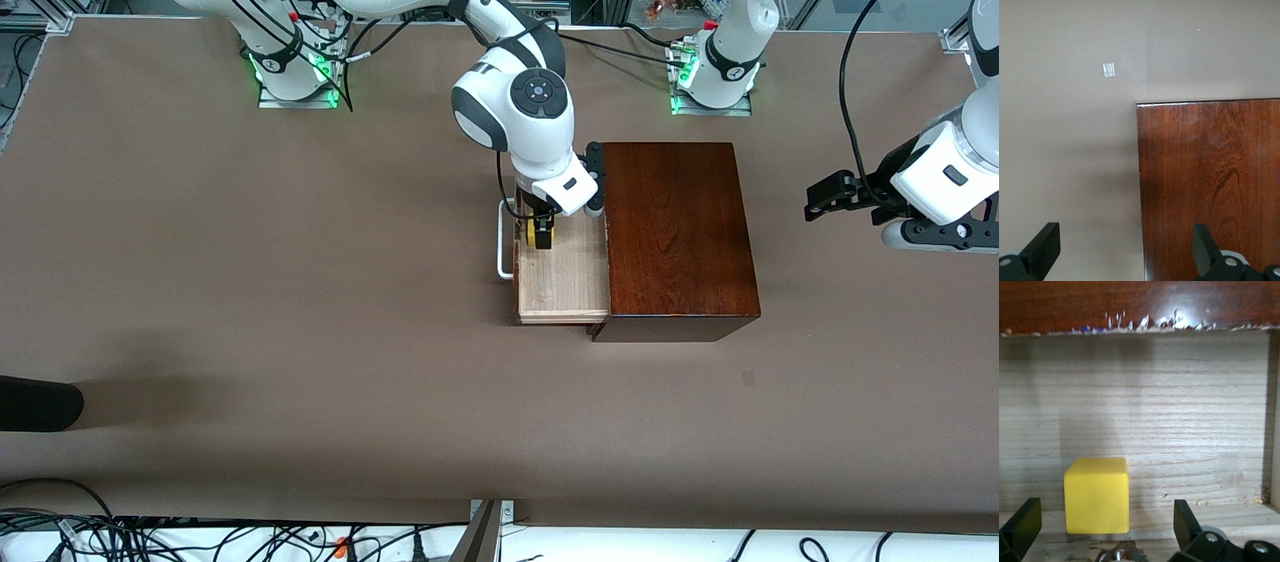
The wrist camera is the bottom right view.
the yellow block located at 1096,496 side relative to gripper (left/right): Left
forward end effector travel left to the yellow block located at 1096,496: 1 cm
